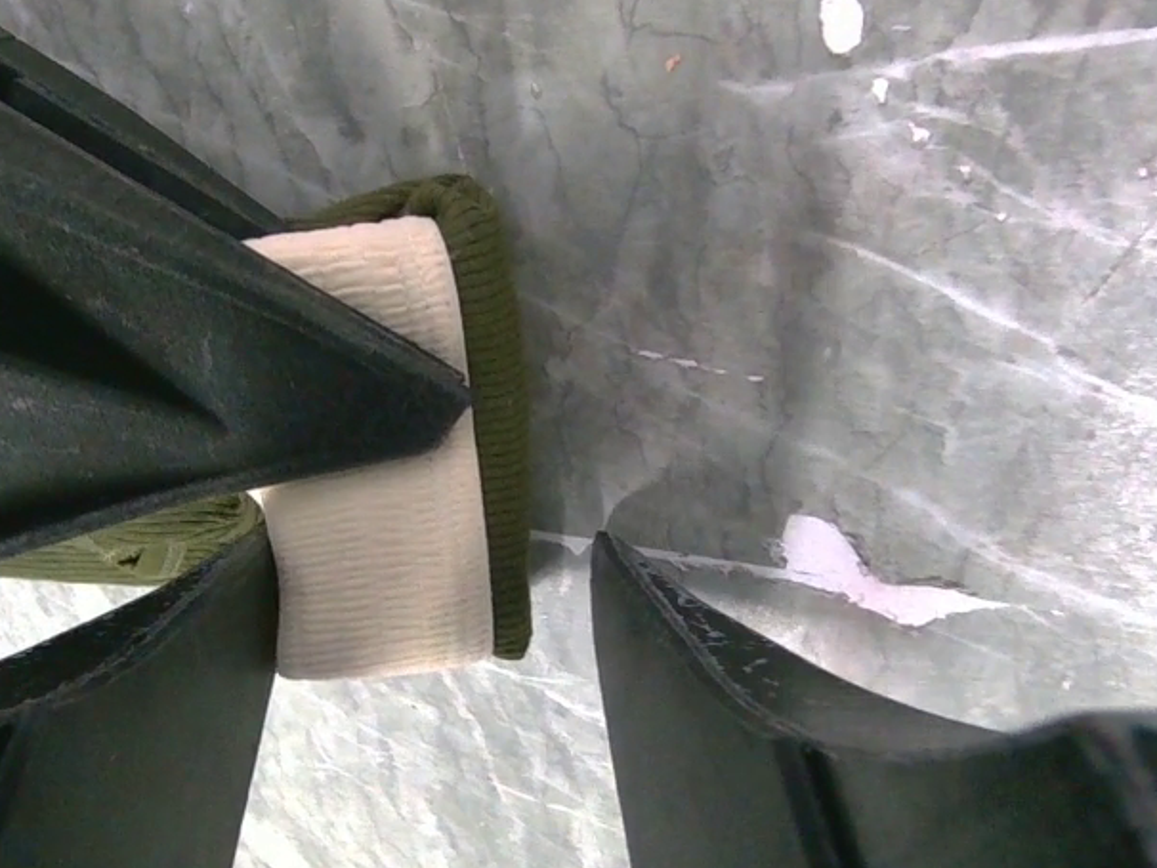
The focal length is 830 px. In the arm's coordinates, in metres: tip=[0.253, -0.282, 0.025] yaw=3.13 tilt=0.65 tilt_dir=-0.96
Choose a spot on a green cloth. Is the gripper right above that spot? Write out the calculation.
Green cloth: pixel (146, 550)
Going straight down, the gripper lands at: (439, 548)
Offset right in the image ≈ -0.071 m
Offset up in the image ≈ -0.015 m
Image right, in the arm's axes = (cos(yaw), sin(yaw)) = (cos(3.13), sin(3.13)) = (-1.000, 0.012)
Image up, in the arm's axes = (-sin(yaw), cos(yaw)) = (-0.012, -1.000)
Move = offset right × image right + offset up × image up = -0.071 × (-1.000, 0.012) + (-0.015) × (-0.012, -1.000) = (0.071, 0.014) m
Goal = tip + move = (0.253, -0.282) + (0.071, 0.014) = (0.324, -0.268) m
Length of the move = √(0.071² + 0.014²) = 0.072 m
Lined up (within 0.02 m)? 0.072 ≥ 0.02, so no
